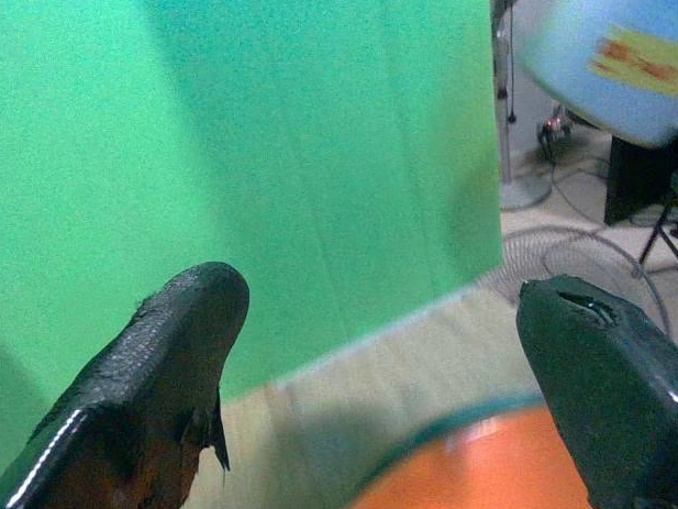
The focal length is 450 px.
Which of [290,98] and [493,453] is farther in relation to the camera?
[290,98]

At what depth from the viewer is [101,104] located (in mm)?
249

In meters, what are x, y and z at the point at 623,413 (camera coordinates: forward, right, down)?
(0.067, 0.043, 0.024)

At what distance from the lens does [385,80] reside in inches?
12.12

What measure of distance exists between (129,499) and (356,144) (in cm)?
28.3

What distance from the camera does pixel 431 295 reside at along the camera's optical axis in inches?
16.15

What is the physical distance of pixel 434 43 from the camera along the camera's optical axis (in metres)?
0.311

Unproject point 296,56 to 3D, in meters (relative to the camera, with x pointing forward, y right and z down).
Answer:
(0.279, -0.026, -0.123)

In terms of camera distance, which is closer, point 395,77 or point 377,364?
point 395,77

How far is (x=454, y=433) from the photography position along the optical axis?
249mm

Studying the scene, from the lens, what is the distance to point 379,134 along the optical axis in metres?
0.322

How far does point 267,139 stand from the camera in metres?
0.293

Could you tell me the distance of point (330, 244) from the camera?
34.4cm

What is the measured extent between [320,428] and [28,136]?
0.273 meters

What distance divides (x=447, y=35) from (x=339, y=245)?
0.554ft

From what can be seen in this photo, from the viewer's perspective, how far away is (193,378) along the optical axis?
7.4 cm

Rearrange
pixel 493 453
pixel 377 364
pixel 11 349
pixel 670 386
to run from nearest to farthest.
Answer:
pixel 670 386 → pixel 493 453 → pixel 11 349 → pixel 377 364

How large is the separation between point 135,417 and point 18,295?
0.880 ft

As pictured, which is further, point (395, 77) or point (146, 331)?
point (395, 77)

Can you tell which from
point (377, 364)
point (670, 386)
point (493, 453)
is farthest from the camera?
point (377, 364)

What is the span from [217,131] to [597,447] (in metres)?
0.260

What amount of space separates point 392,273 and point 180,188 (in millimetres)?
185

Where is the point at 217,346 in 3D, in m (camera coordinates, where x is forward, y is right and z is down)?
(0.085, -0.023, 0.017)
